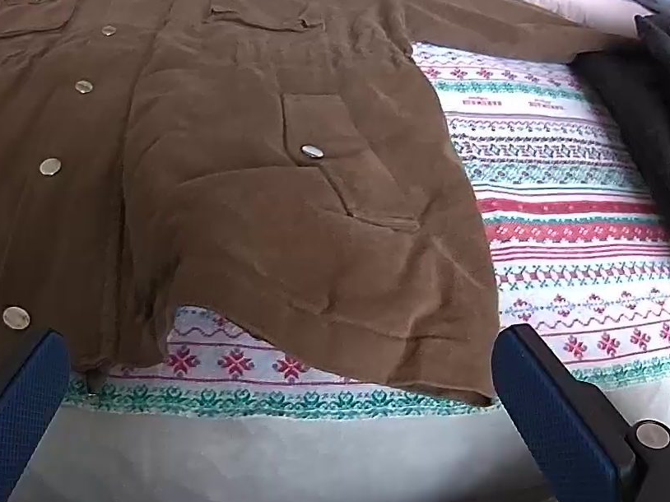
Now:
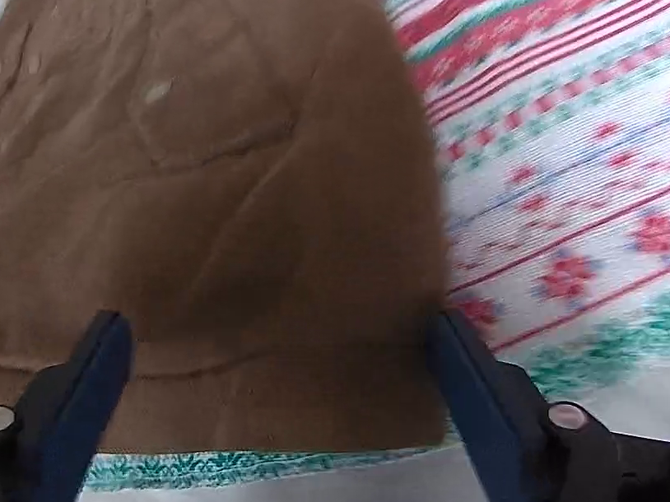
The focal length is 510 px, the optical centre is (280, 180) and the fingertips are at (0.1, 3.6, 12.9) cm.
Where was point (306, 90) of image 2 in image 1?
[426, 207]
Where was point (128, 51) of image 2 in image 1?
[258, 96]
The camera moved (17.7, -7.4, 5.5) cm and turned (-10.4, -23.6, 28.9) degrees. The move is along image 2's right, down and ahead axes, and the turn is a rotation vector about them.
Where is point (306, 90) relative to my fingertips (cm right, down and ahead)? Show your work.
In image 1: (426, 207)
Lens distortion: small
With the camera's turn undone = (426, 207) rotated by (10.4, 23.6, -28.9) degrees = (665, -45)
Disparity in x = 665 - 306 = 359 px
Pixels from centre = 665 - 280 = 385 px
Depth = (focal length · move right - pixels from centre · move ahead) / disparity = (510 · 17.7 - 385 · 5.5) / 359 = (9027 - 2117.5) / 359 = 6909.5 / 359 = 19.2 cm
Right of the camera = (x - centre x) · depth / focal length = (306 - 280) · 19.2 / 510 = 1.0 cm
Down from the camera = (y - centre y) · depth / focal length = (90 - 180) · 19.2 / 510 = -3.4 cm
From the fingertips = (right, down, depth) - fingertips = (1.0, -3.4, 19.2) - (0.1, 3.6, 12.9) = (0.9, -7.0, 6.3) cm
Between the fingers? no
